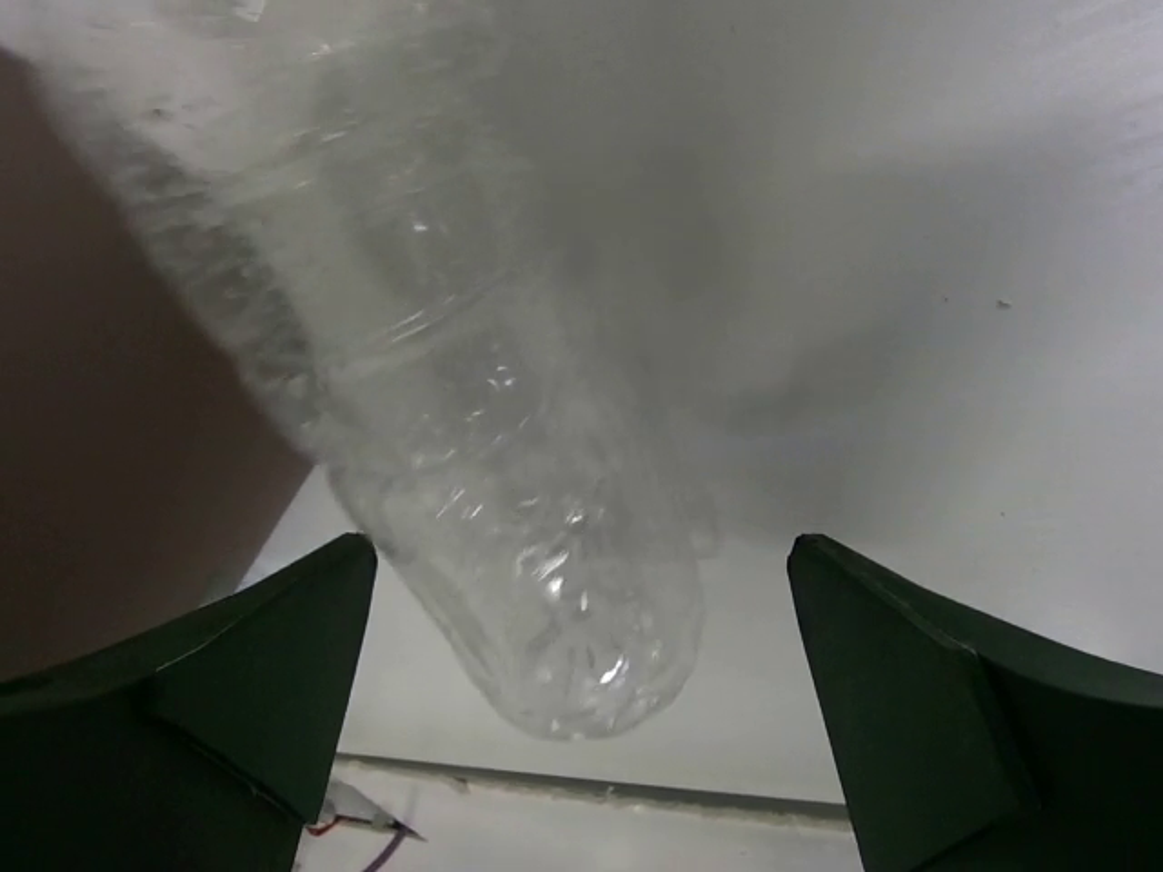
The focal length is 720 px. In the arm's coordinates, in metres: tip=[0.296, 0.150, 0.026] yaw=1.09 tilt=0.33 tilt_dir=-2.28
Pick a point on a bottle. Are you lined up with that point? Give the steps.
Bottle: pixel (304, 162)
Going straight down, the gripper lands at: (631, 426)
Offset right in the image ≈ -0.070 m
Offset up in the image ≈ 0.058 m
Image right, in the arm's axes = (cos(yaw), sin(yaw)) = (cos(1.09), sin(1.09)) = (0.462, 0.887)
Image up, in the arm's axes = (-sin(yaw), cos(yaw)) = (-0.887, 0.462)
Move = offset right × image right + offset up × image up = -0.070 × (0.462, 0.887) + 0.058 × (-0.887, 0.462) = (-0.084, -0.035) m
Target = tip + move = (0.296, 0.150) + (-0.084, -0.035) = (0.212, 0.115) m
Distance to move = √((-0.084)² + (-0.035)²) = 0.091 m
Lined up (within 0.02 m)? 0.091 ≥ 0.02, so no
